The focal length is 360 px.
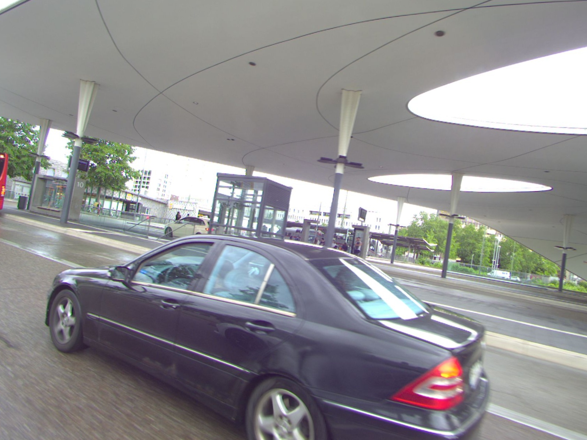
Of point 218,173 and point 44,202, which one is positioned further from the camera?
point 44,202

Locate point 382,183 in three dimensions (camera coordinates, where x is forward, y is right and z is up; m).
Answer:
(33.07, 8.17, 3.28)

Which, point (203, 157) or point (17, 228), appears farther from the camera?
point (203, 157)

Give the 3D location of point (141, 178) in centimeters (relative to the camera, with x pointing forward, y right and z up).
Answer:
(4769, -1939, 506)

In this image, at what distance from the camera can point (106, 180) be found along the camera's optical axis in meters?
47.2

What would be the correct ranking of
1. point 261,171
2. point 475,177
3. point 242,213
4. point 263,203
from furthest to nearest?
1. point 261,171
2. point 475,177
3. point 242,213
4. point 263,203

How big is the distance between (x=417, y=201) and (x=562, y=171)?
1720 cm

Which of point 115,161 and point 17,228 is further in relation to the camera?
point 115,161

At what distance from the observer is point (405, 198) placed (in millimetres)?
35600

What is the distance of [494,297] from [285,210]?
10.2 m

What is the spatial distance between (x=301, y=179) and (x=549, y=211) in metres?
22.1

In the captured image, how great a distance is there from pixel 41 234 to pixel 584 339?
677 inches

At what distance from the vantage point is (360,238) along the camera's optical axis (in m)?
23.2

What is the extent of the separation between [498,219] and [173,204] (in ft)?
160

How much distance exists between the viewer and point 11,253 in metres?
9.10

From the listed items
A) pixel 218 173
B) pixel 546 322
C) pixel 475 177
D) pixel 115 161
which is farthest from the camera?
pixel 115 161

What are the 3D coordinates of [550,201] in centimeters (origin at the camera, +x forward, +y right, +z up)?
(2692, 1985, 136)

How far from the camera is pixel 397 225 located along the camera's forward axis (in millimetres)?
35002

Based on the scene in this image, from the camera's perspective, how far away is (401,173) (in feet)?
87.5

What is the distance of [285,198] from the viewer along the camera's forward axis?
15403mm

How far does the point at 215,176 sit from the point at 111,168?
115 ft

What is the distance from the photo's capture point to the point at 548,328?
8010 millimetres

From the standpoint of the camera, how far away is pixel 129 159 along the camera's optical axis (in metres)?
50.6
